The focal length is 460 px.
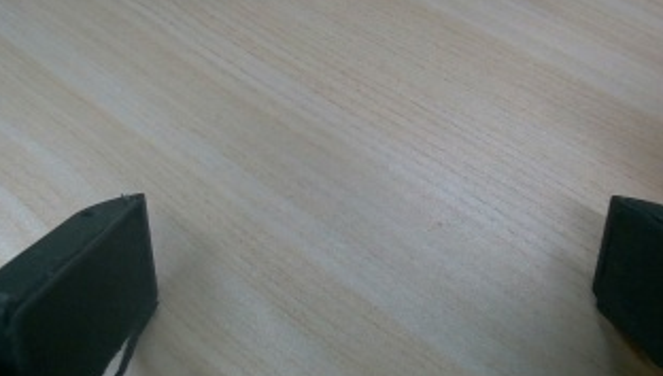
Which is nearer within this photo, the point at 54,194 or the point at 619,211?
the point at 619,211

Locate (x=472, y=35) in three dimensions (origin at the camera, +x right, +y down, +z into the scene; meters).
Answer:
(0.040, -0.044, 0.131)

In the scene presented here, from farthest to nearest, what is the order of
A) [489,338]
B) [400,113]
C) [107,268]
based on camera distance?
[400,113] → [489,338] → [107,268]

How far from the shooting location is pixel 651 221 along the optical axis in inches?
2.81

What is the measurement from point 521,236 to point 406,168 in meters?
0.030

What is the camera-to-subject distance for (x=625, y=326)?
0.280 feet

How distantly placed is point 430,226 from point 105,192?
7.7 centimetres

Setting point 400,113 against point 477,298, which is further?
point 400,113

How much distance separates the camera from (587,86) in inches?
4.82

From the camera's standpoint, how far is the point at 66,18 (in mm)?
135

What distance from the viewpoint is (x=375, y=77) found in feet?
0.407

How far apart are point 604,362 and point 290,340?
6.4cm

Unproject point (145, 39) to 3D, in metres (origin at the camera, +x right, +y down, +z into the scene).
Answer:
(-0.053, -0.042, 0.131)

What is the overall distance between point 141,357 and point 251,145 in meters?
0.053

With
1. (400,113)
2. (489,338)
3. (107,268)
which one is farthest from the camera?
(400,113)

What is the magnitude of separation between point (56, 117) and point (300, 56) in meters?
0.066

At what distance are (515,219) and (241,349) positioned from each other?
6.7cm

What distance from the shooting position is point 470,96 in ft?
0.397

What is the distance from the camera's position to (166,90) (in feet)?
0.402

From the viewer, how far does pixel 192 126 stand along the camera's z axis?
0.386ft

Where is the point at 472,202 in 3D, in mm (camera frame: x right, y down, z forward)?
(33, 3, 108)

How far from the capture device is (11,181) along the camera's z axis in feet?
0.365
